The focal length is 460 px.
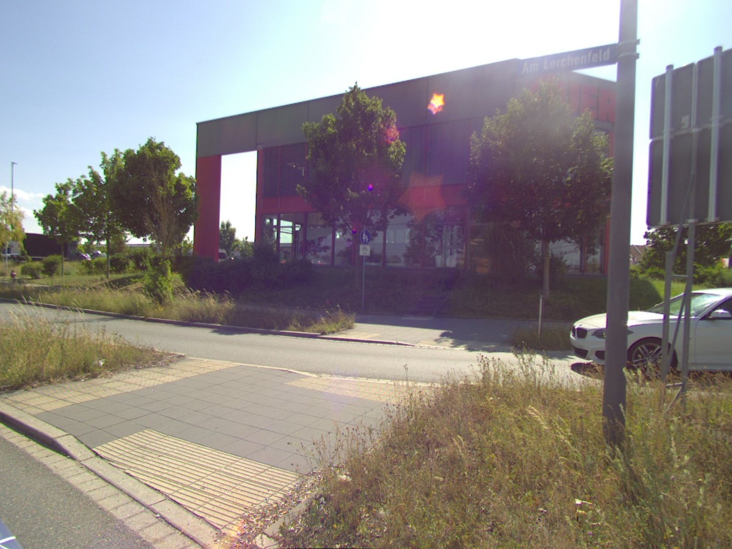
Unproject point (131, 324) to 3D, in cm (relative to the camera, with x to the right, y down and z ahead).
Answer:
(-705, 147, 1321)

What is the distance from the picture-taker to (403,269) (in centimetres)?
2650

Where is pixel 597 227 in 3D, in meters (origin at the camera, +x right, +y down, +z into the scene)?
(7.76, -1.53, 16.03)

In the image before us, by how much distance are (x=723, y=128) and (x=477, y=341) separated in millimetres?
7569

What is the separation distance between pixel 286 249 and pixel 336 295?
18706 millimetres

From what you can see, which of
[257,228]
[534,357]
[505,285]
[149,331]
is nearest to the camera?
[534,357]

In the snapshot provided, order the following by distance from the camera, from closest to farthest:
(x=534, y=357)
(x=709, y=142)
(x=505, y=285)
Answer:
(x=709, y=142) < (x=534, y=357) < (x=505, y=285)

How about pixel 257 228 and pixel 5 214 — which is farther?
pixel 5 214

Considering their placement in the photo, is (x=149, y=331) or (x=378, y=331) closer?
(x=149, y=331)

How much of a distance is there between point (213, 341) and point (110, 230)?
21.5 m

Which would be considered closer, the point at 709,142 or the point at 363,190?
the point at 709,142

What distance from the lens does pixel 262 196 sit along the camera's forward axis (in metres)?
31.4

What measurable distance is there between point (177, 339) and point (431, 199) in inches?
716

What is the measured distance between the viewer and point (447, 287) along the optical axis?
21.7m

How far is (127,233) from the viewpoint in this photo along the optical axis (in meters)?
29.2

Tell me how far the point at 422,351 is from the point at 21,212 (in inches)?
1561

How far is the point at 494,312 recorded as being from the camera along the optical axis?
17.0m

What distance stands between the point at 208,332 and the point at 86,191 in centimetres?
2140

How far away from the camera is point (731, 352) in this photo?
7206 millimetres

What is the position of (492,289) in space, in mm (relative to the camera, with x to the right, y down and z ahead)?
(5576, 648, 20752)

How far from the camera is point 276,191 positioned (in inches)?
1210

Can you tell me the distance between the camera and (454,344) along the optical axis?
11.0m

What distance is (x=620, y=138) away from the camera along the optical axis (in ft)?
11.6
